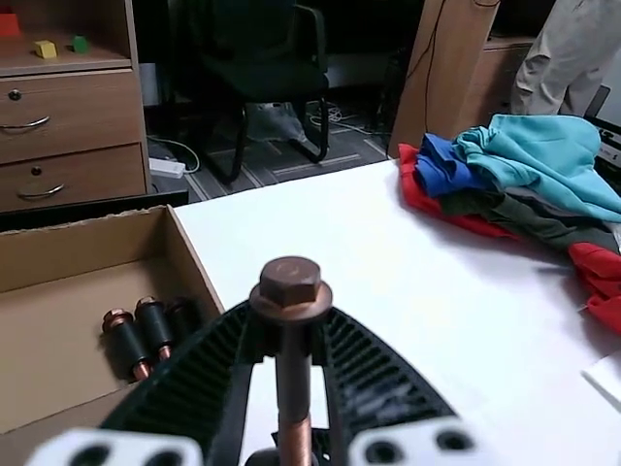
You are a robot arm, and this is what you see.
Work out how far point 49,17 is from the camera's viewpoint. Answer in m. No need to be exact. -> Looking through the camera, point 49,17 is about 1.26 m away.
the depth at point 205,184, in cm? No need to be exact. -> Looking through the camera, point 205,184 is about 180 cm away.
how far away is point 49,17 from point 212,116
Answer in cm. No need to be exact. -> As the crow flies, point 212,116 to point 49,17 is 102 cm.
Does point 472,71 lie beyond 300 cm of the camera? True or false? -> false
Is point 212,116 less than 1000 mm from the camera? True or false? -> false
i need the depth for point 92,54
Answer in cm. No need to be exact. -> Seen from the camera, point 92,54 lies at a depth of 108 cm.
